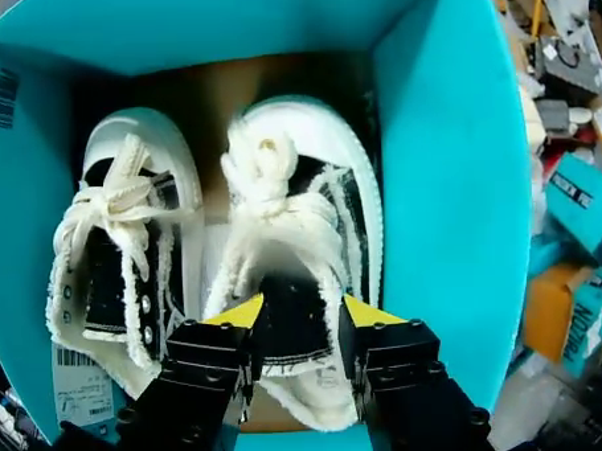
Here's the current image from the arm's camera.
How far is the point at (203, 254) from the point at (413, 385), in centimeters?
18.8 centimeters.
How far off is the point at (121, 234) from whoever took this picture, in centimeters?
14.0 centimeters.
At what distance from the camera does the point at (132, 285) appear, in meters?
0.135 meters.
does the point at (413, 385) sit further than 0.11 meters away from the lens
No.
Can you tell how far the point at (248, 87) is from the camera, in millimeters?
207 millimeters.
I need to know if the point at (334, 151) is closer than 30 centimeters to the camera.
Yes.
